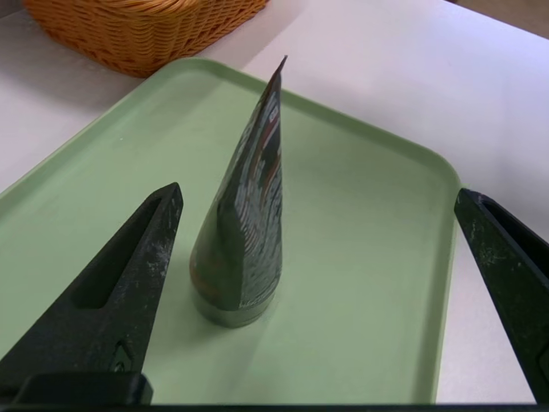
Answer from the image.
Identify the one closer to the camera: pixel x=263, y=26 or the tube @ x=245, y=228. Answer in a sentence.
Weighing pixel x=263, y=26 against the tube @ x=245, y=228 for camera distance, the nearer is the tube @ x=245, y=228.
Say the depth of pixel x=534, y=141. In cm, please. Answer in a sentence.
From the lens, pixel x=534, y=141 is about 36.5 centimetres away.
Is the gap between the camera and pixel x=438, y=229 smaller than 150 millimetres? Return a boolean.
False
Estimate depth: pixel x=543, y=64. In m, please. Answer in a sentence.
From the viewpoint of this photo, pixel x=543, y=64 is 0.479 metres away.
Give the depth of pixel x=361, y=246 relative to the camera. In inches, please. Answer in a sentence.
From where the picture was taken, pixel x=361, y=246 is about 9.9 inches away.
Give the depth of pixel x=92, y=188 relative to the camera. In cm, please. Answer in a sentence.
The z-distance from the camera to pixel x=92, y=188 is 24.8 centimetres.
